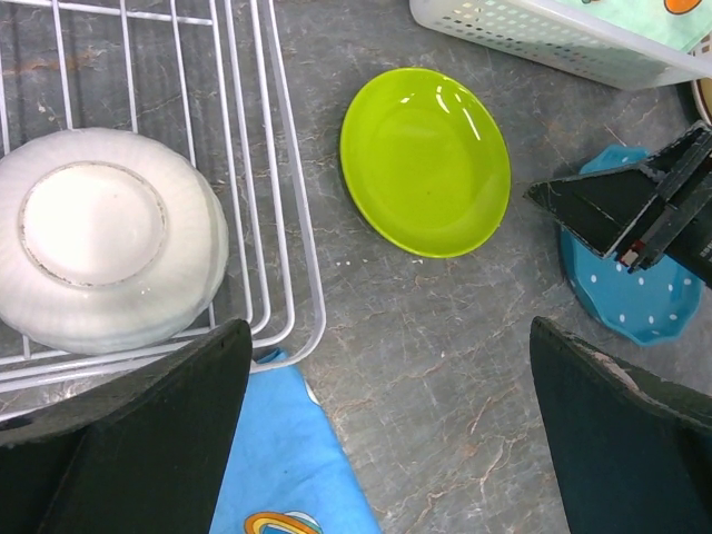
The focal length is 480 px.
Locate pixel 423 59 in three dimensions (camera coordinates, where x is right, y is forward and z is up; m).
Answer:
(0.057, 0.400, 0.174)

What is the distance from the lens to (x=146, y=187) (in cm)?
22.1

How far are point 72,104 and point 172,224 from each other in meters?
0.132

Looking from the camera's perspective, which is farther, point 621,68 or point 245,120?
point 621,68

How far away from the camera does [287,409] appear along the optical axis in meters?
0.308

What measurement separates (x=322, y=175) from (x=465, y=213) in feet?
0.400

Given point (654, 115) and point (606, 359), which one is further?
point (654, 115)

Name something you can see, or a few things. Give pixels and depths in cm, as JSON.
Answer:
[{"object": "rack", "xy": [248, 167], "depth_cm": 33.0}]

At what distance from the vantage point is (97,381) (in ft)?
0.925

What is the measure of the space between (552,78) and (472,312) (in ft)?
0.827

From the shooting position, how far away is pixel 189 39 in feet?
1.079

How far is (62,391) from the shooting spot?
0.277 metres

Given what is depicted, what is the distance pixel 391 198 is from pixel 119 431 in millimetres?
301

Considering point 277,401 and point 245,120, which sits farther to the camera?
point 245,120

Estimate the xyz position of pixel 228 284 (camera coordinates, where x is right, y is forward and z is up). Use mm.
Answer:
(-81, 317, -11)

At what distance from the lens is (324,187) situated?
1.154 feet

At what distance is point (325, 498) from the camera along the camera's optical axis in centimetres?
30.5

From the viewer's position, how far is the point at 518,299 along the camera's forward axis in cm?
40.5
